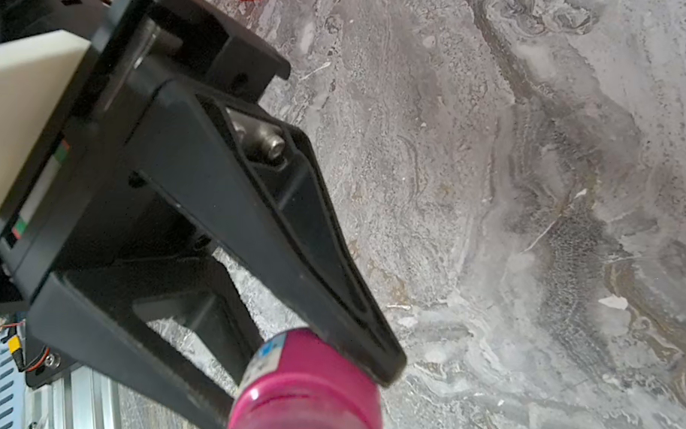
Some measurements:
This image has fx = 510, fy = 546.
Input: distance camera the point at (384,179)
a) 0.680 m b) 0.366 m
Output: b
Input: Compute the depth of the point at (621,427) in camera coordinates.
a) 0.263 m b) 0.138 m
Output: a
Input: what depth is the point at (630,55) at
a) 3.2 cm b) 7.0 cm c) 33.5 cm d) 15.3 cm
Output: c
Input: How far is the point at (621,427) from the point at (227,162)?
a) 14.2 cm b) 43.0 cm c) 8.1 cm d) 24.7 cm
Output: d
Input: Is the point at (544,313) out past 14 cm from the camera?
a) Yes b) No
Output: a
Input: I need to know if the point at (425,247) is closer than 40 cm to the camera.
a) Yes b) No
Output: a
